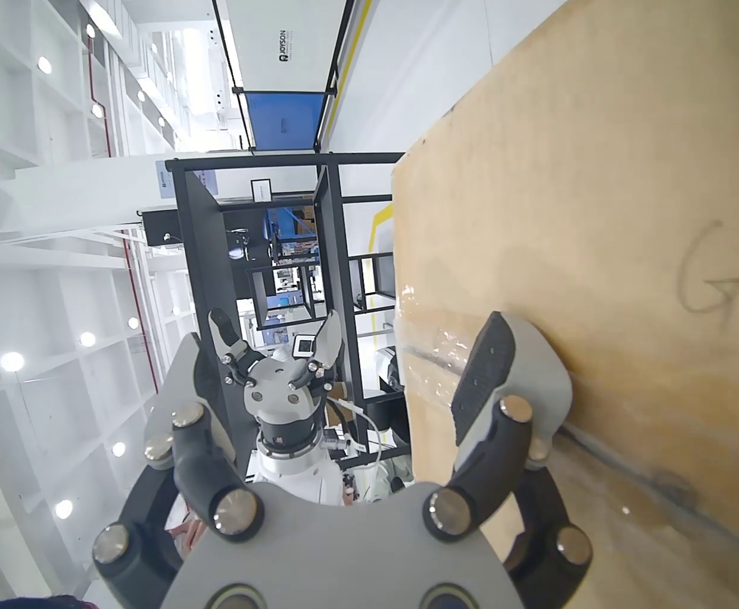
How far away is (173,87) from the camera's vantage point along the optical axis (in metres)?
4.244

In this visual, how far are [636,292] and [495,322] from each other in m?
0.039

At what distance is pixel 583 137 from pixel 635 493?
0.090 metres

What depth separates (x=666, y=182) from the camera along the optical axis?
0.053 meters

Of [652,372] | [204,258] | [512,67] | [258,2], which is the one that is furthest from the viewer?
[258,2]

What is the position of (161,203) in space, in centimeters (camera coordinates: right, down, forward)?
(-229.9, -109.1, 303.3)

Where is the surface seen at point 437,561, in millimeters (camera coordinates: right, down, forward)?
(12, 47, 51)

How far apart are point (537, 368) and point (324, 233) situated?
88.0cm

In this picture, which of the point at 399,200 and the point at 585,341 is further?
the point at 399,200

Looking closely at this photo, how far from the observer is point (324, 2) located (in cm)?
169.0

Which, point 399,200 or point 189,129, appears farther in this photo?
point 189,129

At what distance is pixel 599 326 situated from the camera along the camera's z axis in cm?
7.1

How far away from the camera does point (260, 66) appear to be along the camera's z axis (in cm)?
205.8

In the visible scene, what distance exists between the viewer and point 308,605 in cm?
4.4

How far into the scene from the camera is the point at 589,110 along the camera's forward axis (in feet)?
0.211

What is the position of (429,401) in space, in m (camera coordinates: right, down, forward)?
(0.036, 0.061, 0.175)

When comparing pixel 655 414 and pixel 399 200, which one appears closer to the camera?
pixel 655 414

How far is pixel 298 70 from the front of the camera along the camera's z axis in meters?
2.156

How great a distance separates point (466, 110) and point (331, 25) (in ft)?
8.376

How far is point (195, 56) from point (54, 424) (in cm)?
524.2

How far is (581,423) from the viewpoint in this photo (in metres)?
0.081

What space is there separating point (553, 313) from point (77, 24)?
5.636 metres

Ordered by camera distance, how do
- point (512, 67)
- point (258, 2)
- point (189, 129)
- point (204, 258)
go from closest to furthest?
point (512, 67) < point (204, 258) < point (258, 2) < point (189, 129)
